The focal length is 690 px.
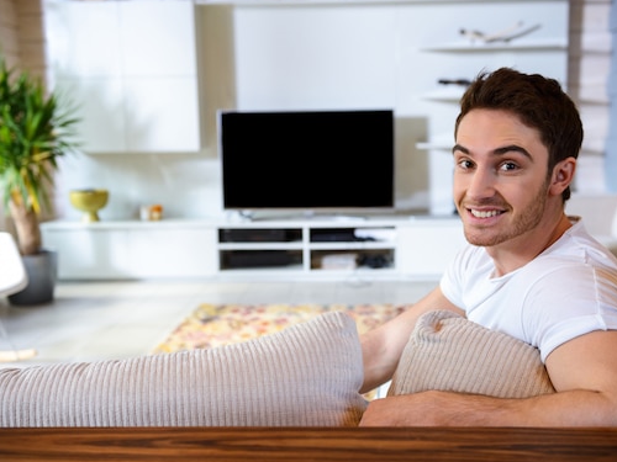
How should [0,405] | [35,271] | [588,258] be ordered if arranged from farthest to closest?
[35,271]
[588,258]
[0,405]

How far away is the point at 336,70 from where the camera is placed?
5307mm

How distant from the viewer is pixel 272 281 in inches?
203

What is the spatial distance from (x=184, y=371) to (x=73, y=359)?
2.72 meters

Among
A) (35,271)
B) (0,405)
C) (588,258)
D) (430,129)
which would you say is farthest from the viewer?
(430,129)

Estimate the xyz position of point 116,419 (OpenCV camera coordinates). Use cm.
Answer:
(-26, 26, 95)

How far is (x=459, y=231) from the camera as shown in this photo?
4.93m

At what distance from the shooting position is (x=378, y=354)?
1.48 meters

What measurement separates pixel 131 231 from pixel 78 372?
4.33 meters

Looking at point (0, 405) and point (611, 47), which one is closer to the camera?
point (0, 405)

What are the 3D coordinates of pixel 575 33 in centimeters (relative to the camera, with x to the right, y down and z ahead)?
(202, -149, 513)

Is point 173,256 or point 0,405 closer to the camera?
point 0,405

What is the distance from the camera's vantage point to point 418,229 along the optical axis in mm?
4992

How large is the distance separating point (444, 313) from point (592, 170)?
457 cm

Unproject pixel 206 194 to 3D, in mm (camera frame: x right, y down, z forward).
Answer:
(-819, -298, 5557)

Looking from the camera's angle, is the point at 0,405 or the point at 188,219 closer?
the point at 0,405

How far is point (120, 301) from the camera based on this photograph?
4657mm

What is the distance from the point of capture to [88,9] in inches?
201

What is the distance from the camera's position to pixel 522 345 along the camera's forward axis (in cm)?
104

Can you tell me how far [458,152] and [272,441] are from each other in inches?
25.8

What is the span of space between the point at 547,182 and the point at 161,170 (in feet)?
15.2

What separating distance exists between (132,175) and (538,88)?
4723 mm

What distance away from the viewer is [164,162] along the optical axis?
5525mm
